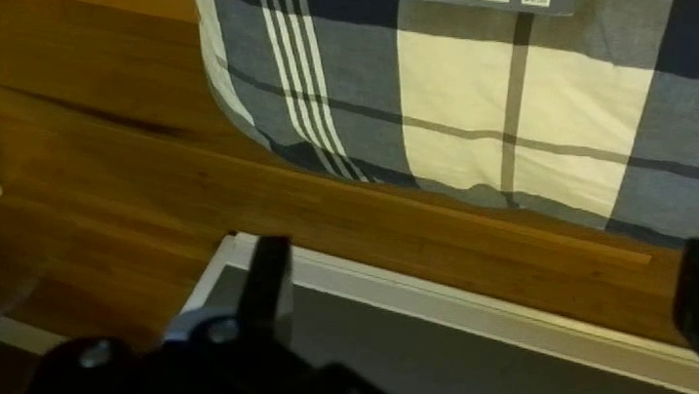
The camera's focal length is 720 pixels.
- How far does the camera sit from the spot at pixel [58, 226]? Roughly is fine.
- In camera coordinates, the spot at pixel [58, 226] has a depth of 8ft.
- How far is the spot at pixel [73, 235] to the spot at pixel [33, 59]? Roughly is fine.
- Going straight from the spot at pixel [73, 235] to the spot at pixel [33, 59] covers 3ft.
- Along the viewing direction, how far away is the spot at pixel [96, 192]? Roughly is fine.
- From the lens, the spot at pixel [96, 192] is about 7ft away.
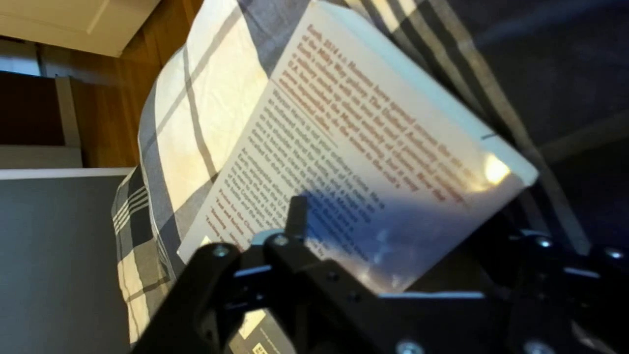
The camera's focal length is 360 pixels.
- How far does the camera sit from the spot at pixel [87, 171]? Roughly is fine.
- In camera coordinates, the spot at pixel [87, 171] has a depth of 6ft.
- How far is the spot at pixel [87, 171] to the book seen at [354, 137]? Roughly is fine.
- Going straight from the spot at pixel [87, 171] to the book seen at [354, 137] covers 7ft.
